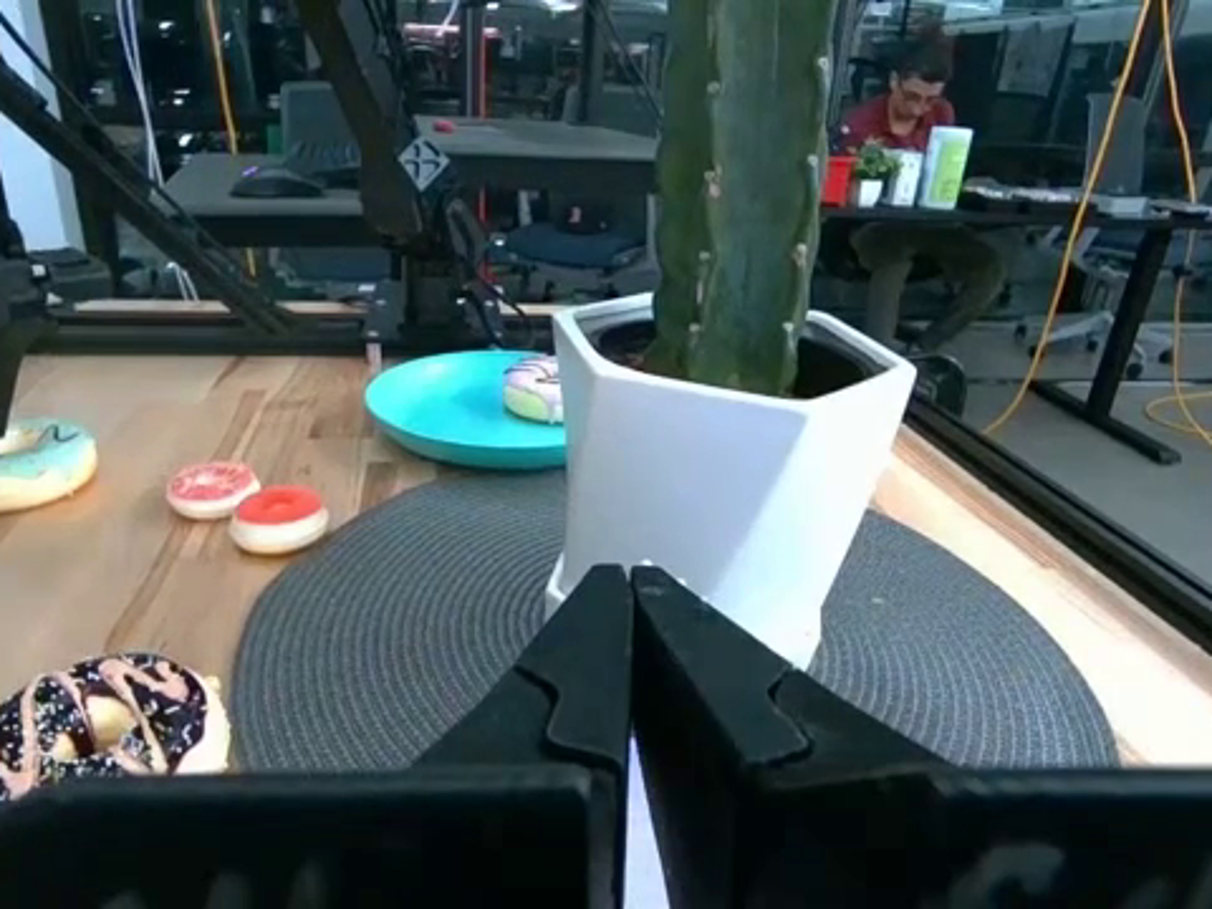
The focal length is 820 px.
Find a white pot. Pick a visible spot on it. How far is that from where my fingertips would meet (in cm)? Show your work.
Where the fingertips would meet: at (630, 597), depth ~ 10.9 cm
White pot: at (720, 478), depth ~ 29.5 cm
Forward = object depth - fingertip depth = 29.5 - 10.9 = 18.6 cm
Right of the fingertips ~ 5.1 cm
Down from the fingertips ~ -1.1 cm
Straight-line distance = sqrt(forward**2 + right**2 + down**2) = sqrt(18.6**2 + 5.1**2 + (-1.1)**2) = 19.3 cm
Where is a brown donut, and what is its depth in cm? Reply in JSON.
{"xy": [114, 718], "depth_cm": 27.8}
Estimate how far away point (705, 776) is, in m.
0.069
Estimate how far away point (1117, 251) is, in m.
2.839
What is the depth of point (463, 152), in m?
1.114
